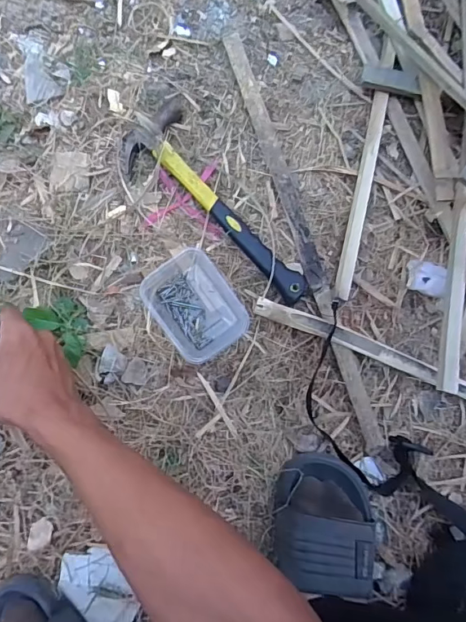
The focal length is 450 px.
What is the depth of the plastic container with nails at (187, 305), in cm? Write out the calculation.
Opposite edges: (162, 263), (226, 349)
True size: about 11.7 cm
Size in pixels = sqrt((226 - 162)^2 + (349 - 263)^2) = 107 px
Distance = focal length * true size / size in pixels = 450 * 11.7 / 107 = 49.2 cm
